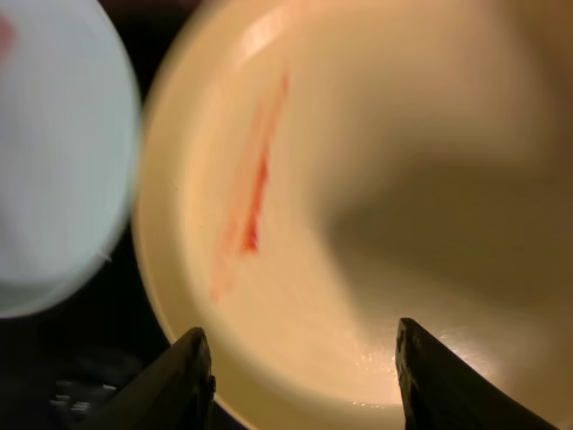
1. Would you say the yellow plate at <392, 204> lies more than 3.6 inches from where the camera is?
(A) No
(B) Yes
(B)
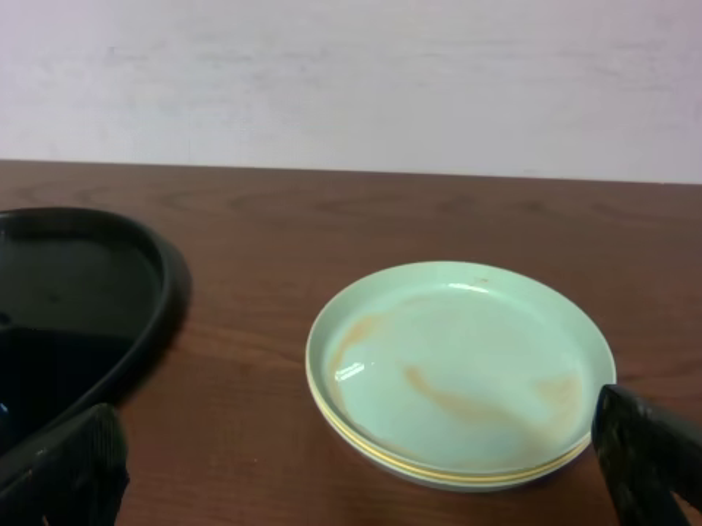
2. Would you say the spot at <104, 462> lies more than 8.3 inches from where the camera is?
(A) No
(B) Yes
(A)
